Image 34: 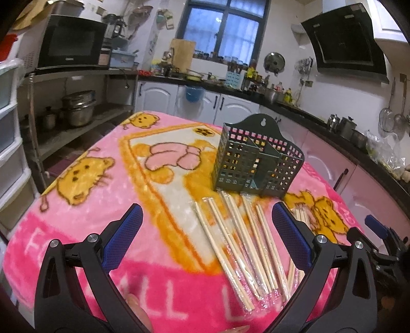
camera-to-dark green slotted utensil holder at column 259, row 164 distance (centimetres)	29
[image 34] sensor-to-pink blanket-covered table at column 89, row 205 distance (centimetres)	20
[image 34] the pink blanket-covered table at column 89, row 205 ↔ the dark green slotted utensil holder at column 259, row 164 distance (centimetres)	31
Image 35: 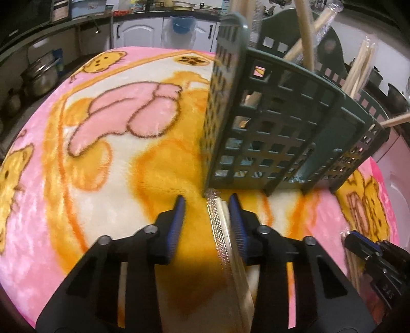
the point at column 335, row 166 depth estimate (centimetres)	11
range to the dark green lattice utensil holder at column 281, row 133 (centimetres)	8
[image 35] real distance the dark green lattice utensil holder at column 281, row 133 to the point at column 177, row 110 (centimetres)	14
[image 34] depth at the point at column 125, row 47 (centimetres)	106
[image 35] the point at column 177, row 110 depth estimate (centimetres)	19
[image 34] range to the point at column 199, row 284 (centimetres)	14
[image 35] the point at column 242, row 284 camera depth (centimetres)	8
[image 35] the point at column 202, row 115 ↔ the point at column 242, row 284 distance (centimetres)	18
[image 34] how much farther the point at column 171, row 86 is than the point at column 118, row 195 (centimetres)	112
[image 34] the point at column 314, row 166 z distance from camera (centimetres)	64
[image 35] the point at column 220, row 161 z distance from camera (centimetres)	10
